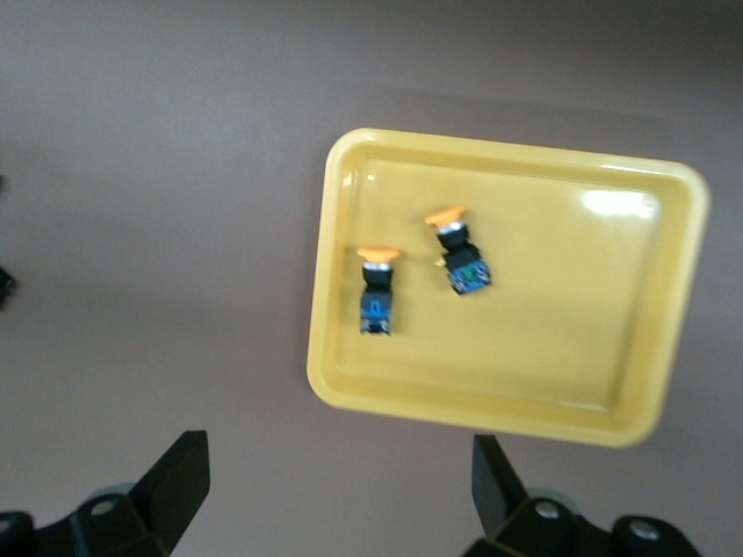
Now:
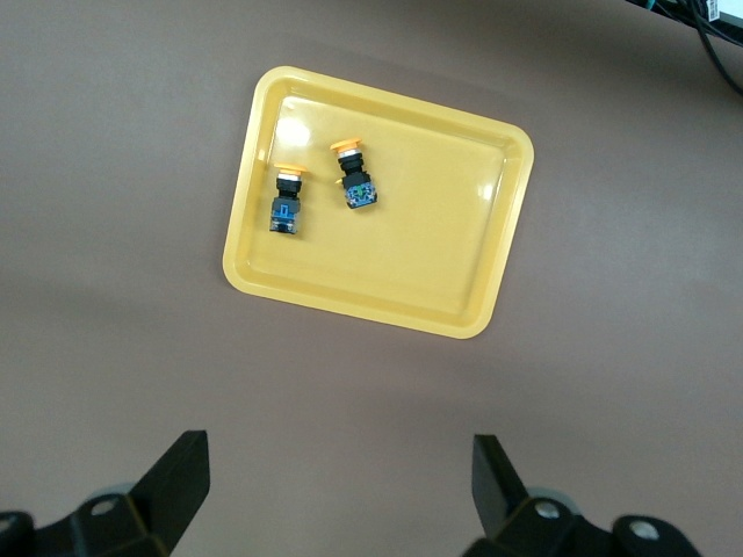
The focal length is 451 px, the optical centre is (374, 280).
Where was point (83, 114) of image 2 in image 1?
[138, 213]
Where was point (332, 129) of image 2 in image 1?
[426, 194]
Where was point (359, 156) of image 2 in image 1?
[463, 229]
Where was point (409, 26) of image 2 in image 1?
[514, 48]
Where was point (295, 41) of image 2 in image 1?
[369, 91]
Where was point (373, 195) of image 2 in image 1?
[485, 275]
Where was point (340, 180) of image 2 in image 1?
[442, 260]
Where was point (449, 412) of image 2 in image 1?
hidden
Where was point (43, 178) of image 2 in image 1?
[105, 288]
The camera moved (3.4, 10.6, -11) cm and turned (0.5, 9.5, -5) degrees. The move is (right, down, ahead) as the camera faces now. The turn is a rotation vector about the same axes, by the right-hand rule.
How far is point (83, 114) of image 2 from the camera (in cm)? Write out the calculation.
Match in image 1: (138, 213)
Lens distortion: small
Corrected for the turn = (138, 213) rotated by (-0.5, -9.5, 5) degrees = (41, 184)
Parallax in y = 184 - 114 = 70 px
Pixels from centre = 184 - 280 = -96 px
Depth = (focal length × move down - pixels from centre × move ahead) / parallax = (451 × 10.6 - (-96) × (-11)) / 70 = (4780.6 - 1056) / 70 = 3724.6 / 70 = 53.2 cm
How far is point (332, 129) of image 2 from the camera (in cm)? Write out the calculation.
Match in image 1: (426, 194)
Lens distortion: small
Corrected for the turn = (426, 194) rotated by (-0.5, -9.5, 5) degrees = (358, 200)
Parallax in y = 200 - 129 = 71 px
Pixels from centre = 200 - 280 = -80 px
Depth = (focal length × move down - pixels from centre × move ahead) / parallax = (451 × 10.6 - (-80) × (-11)) / 71 = (4780.6 - 880) / 71 = 3900.6 / 71 = 54.9 cm
